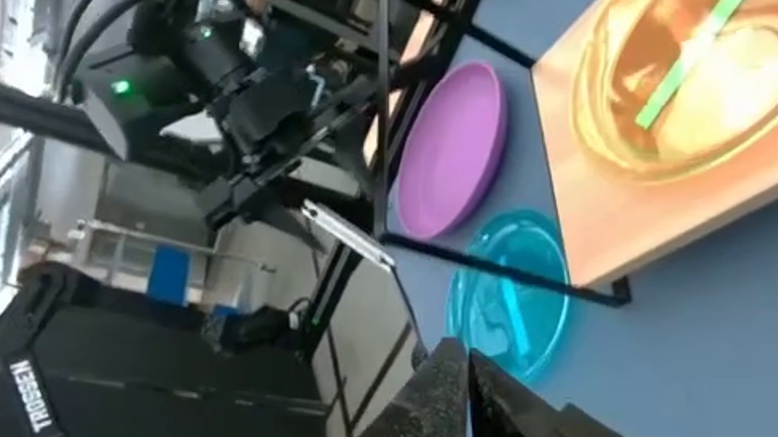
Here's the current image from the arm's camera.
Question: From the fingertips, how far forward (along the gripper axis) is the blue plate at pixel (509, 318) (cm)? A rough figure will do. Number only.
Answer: 29

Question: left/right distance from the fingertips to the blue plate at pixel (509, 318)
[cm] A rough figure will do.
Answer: 7 right

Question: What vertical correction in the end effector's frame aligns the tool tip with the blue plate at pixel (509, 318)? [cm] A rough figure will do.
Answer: 13 down

